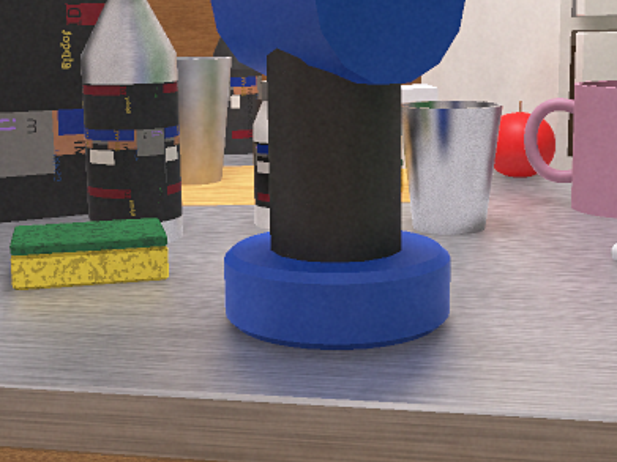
Q1. Judging by depth only, is the surface at (422, 260) nearer to the viewer than the bottle located at (131, 111)?
[A] Yes
[B] No
A1. A

Q2. Work out how much farther the box located at (5, 48) lies from the camera than the sponge located at (89, 254) does.
[A] 7.9 centimeters
[B] 15.8 centimeters
[C] 31.3 centimeters
A2. B

Q3. Measure the box located at (5, 48) to the sponge located at (89, 254), straight line.
[A] 13.4 centimeters
[B] 41.4 centimeters
[C] 23.5 centimeters
[D] 7.6 centimeters
A3. C

Q4. How far back is the surface at (168, 204) relative to the surface at (289, 276), as seen by the camera?
[A] 21.5 centimeters
[B] 12.2 centimeters
A4. A

